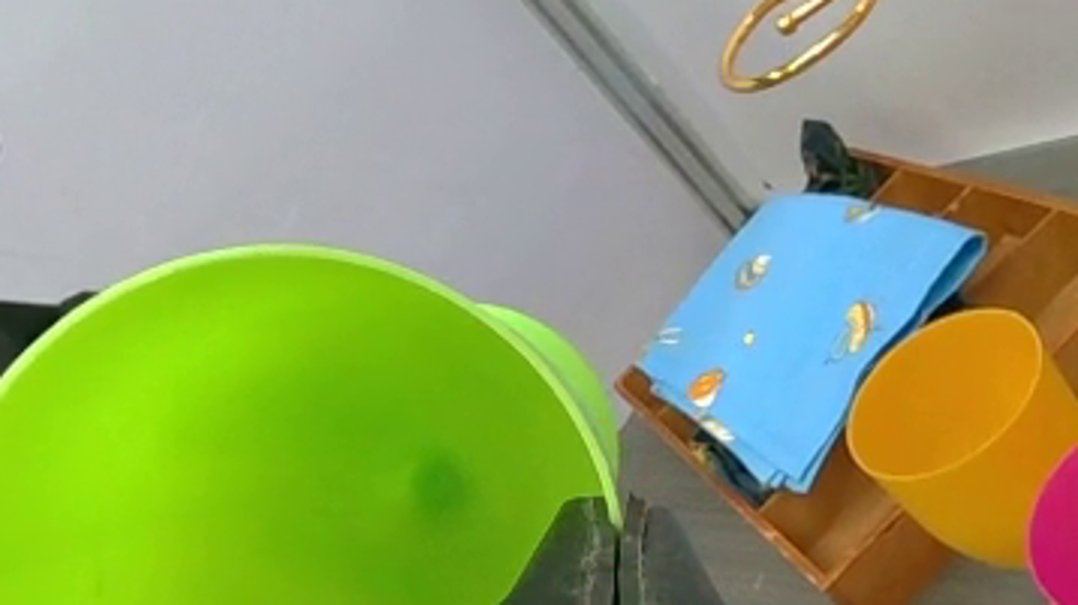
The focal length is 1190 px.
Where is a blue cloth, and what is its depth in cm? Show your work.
Location: (826, 278)
Edge pixels: (714, 435), (885, 209)
Apparent size = sqrt((885 - 714)^2 + (435 - 209)^2) = 283 px
Real size ≈ 17.4 cm
Distance = focal length * real size / apparent size = 1190 * 17.4 / 283 = 73.2 cm
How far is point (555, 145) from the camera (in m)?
0.992
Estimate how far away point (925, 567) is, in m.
0.618
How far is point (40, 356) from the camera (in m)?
0.134
